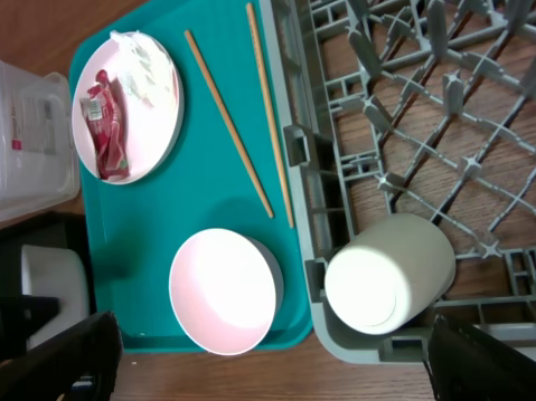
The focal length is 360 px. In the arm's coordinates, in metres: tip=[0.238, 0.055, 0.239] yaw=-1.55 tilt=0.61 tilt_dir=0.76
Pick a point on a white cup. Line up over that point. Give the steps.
White cup: at (392, 270)
Going straight down, the gripper lands at: (369, 258)
Gap right in the image ≈ 0.013 m
Gap up in the image ≈ -0.006 m
Image right, in the arm's axes = (cos(yaw), sin(yaw)) = (cos(-1.55), sin(-1.55)) = (0.021, -1.000)
Image up, in the arm's axes = (-sin(yaw), cos(yaw)) = (1.000, 0.021)
Move = gap right · image right + gap up · image up = 0.013 · (0.021, -1.000) + (-0.006) · (1.000, 0.021) = (-0.006, -0.013) m
Goal = tip + move = (0.238, 0.055) + (-0.006, -0.013) = (0.232, 0.042) m
Distance to move = √((-0.006)² + (-0.013)²) = 0.014 m
Lined up to begin with (within 0.02 m)? 0.014 < 0.02, so yes
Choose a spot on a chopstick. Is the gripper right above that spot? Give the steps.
Chopstick: at (188, 32)
Going straight down, the gripper lands at: (369, 258)
Gap right in the image ≈ -0.228 m
Gap up in the image ≈ 0.229 m
Image right, in the arm's axes = (cos(yaw), sin(yaw)) = (cos(-1.55), sin(-1.55)) = (0.021, -1.000)
Image up, in the arm's axes = (-sin(yaw), cos(yaw)) = (1.000, 0.021)
Move = gap right · image right + gap up · image up = -0.228 · (0.021, -1.000) + 0.229 · (1.000, 0.021) = (0.224, 0.233) m
Goal = tip + move = (0.238, 0.055) + (0.224, 0.233) = (0.462, 0.288) m
Distance to move = √(0.224² + 0.233²) = 0.323 m
Lined up (within 0.02 m)? 0.323 ≥ 0.02, so no
